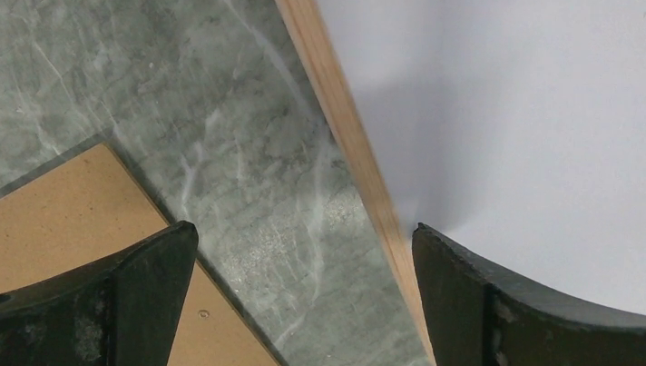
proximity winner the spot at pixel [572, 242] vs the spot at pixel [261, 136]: spot at pixel [261, 136]
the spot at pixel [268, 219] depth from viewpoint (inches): 7
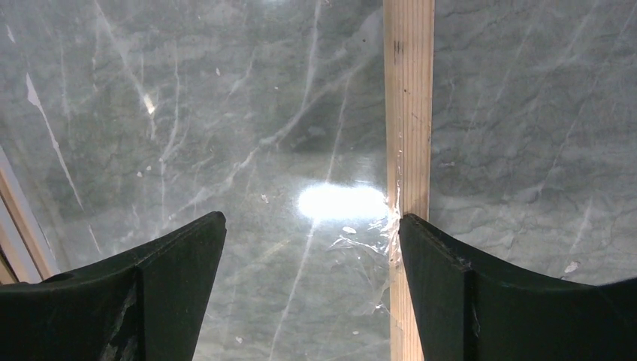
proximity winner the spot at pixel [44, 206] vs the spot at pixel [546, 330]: spot at pixel [546, 330]
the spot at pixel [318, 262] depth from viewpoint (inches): 8
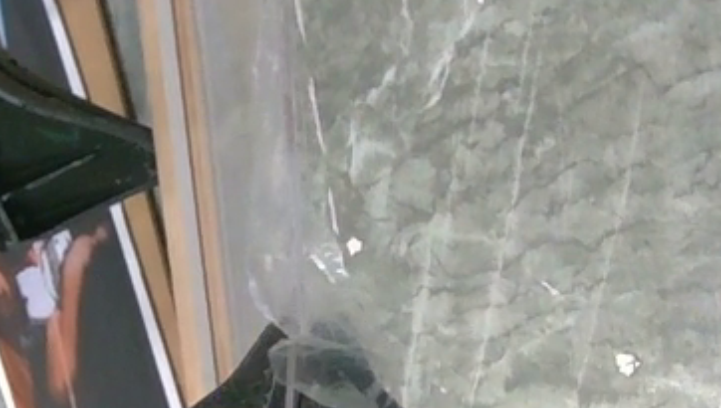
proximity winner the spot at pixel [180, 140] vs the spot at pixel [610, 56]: spot at pixel [610, 56]
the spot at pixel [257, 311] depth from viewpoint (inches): 15
